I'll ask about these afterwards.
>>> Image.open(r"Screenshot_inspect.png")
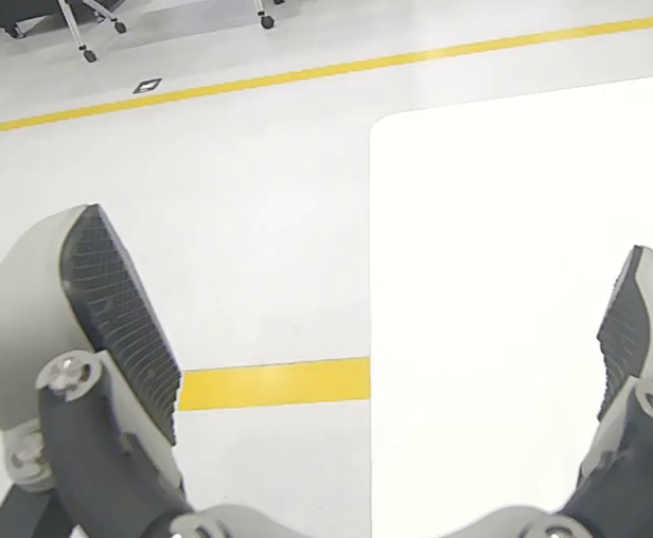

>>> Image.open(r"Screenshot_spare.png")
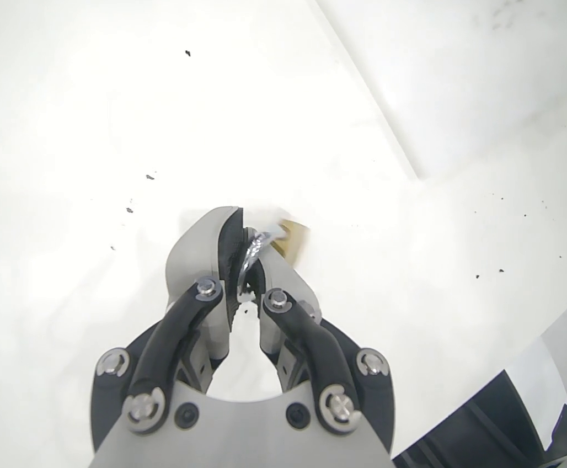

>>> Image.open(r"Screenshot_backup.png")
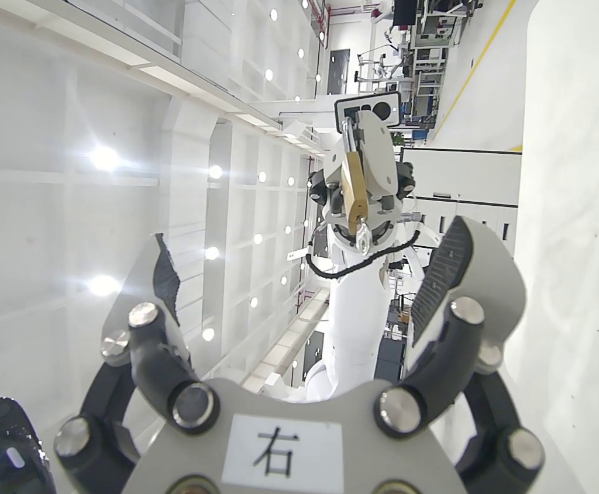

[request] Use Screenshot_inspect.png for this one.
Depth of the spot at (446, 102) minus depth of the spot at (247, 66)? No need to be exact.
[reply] -2 feet
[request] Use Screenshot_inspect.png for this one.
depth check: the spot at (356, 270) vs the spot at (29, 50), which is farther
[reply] The spot at (29, 50)
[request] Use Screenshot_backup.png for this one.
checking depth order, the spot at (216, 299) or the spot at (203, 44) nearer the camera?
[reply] The spot at (203, 44)
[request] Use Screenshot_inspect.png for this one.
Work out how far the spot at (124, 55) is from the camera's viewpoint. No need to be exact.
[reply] 9 feet
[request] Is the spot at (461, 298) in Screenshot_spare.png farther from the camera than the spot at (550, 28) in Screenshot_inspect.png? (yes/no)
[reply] No
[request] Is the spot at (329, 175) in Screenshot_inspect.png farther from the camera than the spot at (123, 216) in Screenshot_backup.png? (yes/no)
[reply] No
